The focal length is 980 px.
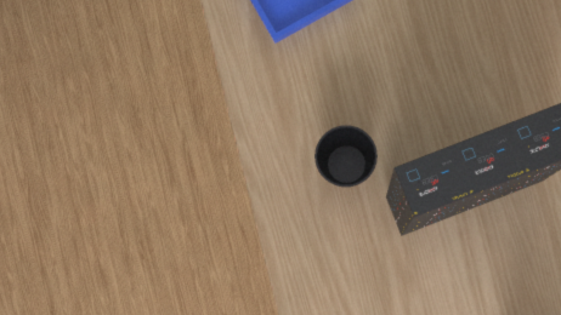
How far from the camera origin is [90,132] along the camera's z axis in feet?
7.147

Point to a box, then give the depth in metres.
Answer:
(487, 166), 1.040 metres

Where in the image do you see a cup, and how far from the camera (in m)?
[345,155], 1.357 m

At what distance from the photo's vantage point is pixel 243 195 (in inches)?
83.94

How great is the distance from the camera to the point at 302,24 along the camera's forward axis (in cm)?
137.7

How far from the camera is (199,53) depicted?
2.185 m

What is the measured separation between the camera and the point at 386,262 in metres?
1.335
